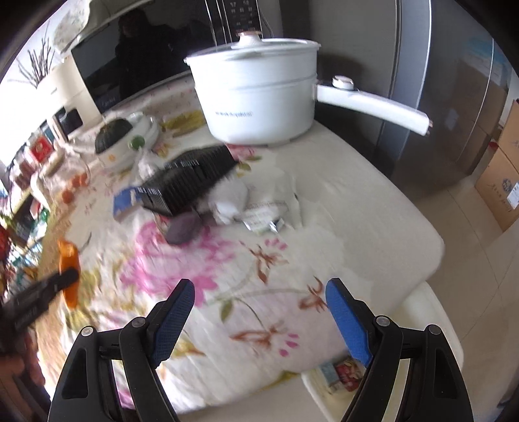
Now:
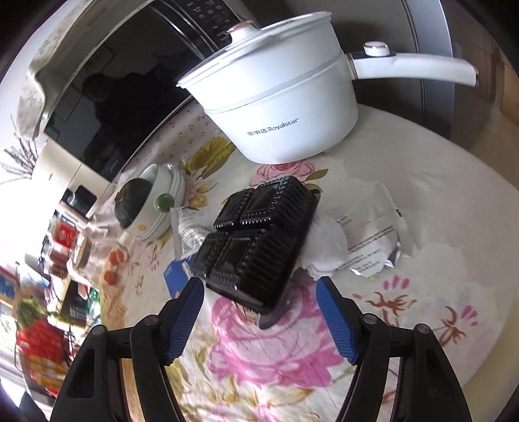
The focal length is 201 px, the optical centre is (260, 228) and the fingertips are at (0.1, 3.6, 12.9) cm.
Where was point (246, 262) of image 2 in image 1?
[171, 179]
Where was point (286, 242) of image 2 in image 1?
[201, 179]
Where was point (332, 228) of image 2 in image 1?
[237, 185]
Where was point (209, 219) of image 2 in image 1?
[162, 162]
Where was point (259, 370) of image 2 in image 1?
[155, 281]
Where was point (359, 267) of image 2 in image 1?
[250, 221]
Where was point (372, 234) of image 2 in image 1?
[267, 202]
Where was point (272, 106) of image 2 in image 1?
[239, 99]
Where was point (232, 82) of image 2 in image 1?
[219, 73]
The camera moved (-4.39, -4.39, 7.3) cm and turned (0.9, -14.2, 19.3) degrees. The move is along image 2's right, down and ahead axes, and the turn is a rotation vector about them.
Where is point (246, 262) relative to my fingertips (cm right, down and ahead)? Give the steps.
Match in image 1: (171, 179)
Lens distortion: small
Corrected for the turn = (171, 179) rotated by (-0.9, 14.2, -19.3) degrees = (216, 208)
Parallax in y = 208 - 262 = -54 px
Pixels from centre = 208 - 228 = -20 px
Depth = (focal length · move down - pixels from centre · move ahead) / parallax = (201 · (-4.39) - (-20) · 7.3) / (-54) = (-882.39 - (-146)) / (-54) = -736.39 / (-54) = 13.6 cm
Right of the camera = (x - centre x) · depth / focal length = (246 - 260) · 13.6 / 201 = -0.9 cm
Down from the camera = (y - centre y) · depth / focal length = (262 - 228) · 13.6 / 201 = 2.3 cm
Offset = (right, down, depth) - fingertips = (-0.9, 2.3, 13.6) - (0.1, 3.6, 12.9) = (-1.0, -1.3, 0.7) cm
Is that point where the fingertips would close? maybe
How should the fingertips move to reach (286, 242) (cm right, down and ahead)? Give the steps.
Match in image 1: (201, 179)
Lens distortion: too large to triangulate
Estimated depth ≈ 14.3 cm
Right of the camera = (x - centre x) · depth / focal length = (286 - 260) · 14.3 / 201 = 1.8 cm
Down from the camera = (y - centre y) · depth / focal length = (242 - 228) · 14.3 / 201 = 1.0 cm
Offset = (right, down, depth) - fingertips = (1.8, 1.0, 14.3) - (0.1, 3.6, 12.9) = (1.7, -2.6, 1.4) cm
Is that point where the fingertips would close? no
